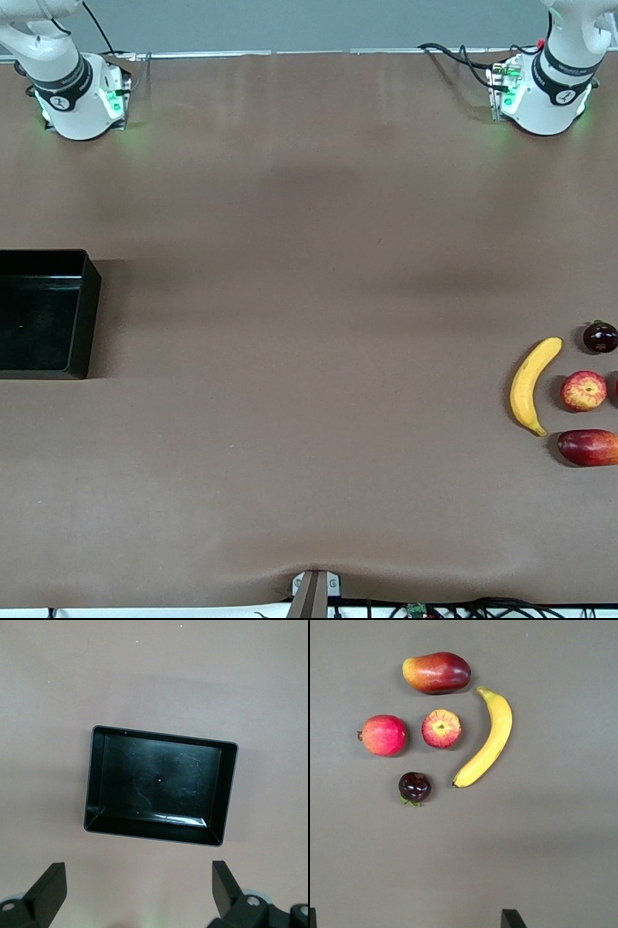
How far does the apple at (442, 728) sit to either side of the jaws, in millimetres? Roughly is fine. Return JSON. Use signs: + is left.
Answer:
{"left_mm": -34}
How big a vertical shift, in the tool frame, aims the gripper at the apple at (442, 728), in millimetres? Roughly is fine. Return JSON. Count up as positive.
Answer:
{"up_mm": 164}
How much does the wrist need to advance for the fingertips to be even with the apple at (442, 728), in millimetres? Roughly is fine. Return JSON.
Answer:
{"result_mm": 397}
